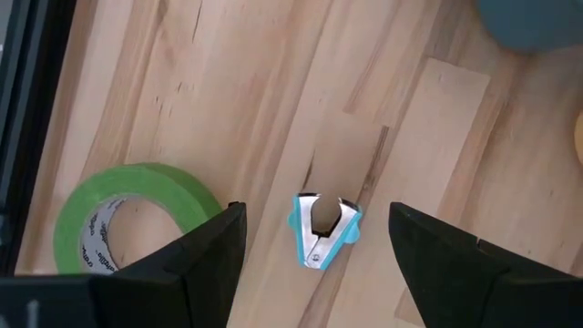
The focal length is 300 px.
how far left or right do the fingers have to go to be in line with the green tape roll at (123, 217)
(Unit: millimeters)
left by 144 mm
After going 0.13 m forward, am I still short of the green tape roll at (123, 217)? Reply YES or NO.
NO
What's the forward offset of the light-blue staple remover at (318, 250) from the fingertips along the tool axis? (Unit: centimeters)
around 7.2 cm
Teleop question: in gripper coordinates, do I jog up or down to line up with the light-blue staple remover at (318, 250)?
down
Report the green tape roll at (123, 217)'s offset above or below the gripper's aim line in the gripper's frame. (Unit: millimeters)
down by 59 mm
